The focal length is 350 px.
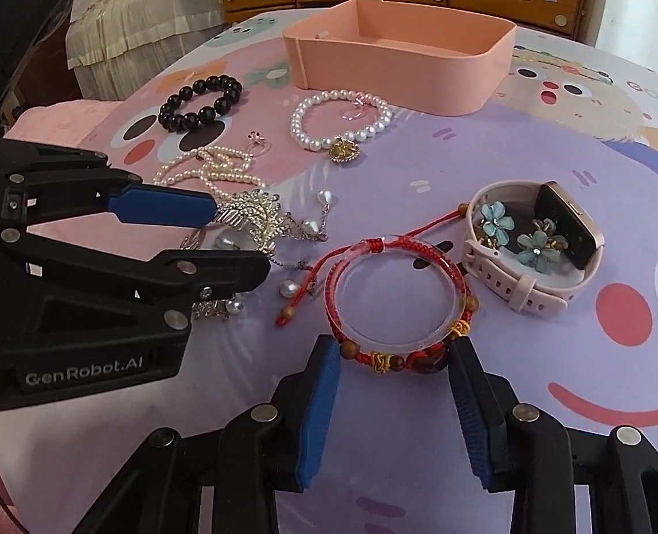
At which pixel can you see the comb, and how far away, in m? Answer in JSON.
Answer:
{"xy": [256, 212], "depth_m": 0.181}

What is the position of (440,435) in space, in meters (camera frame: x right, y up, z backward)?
(0.038, -0.061, -0.113)

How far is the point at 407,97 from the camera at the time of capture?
0.219 m

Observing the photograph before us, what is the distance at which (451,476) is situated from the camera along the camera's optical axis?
0.103 meters

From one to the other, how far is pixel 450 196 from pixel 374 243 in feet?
0.169

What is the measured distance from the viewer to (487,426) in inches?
2.67

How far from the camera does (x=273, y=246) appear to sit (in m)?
0.171

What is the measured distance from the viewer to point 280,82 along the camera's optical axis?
0.943 feet

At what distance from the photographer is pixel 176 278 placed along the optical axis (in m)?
0.102

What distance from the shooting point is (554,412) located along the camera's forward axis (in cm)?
10.5

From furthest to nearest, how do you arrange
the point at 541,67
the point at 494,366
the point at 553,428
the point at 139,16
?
the point at 139,16, the point at 541,67, the point at 494,366, the point at 553,428

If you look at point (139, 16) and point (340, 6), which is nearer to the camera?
point (340, 6)

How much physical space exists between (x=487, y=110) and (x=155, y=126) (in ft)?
0.968

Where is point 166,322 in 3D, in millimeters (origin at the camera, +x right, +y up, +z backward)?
(-43, -14, -84)

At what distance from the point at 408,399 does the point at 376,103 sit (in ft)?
0.646

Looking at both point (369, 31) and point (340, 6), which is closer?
point (340, 6)

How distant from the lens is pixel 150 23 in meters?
1.076

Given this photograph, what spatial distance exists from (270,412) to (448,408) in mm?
72
